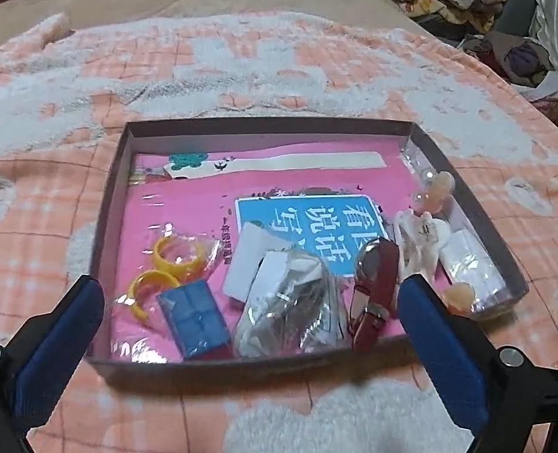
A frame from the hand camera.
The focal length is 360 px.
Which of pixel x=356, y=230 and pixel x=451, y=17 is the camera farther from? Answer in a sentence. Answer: It would be pixel x=451, y=17.
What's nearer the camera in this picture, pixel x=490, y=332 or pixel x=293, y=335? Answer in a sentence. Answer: The nearer one is pixel x=293, y=335.
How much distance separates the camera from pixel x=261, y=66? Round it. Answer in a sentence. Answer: Its depth is about 51 cm.
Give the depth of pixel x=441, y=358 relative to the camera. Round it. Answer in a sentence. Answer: I'd say 8 cm.
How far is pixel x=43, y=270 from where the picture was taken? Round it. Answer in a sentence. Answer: I'd estimate 23 cm.
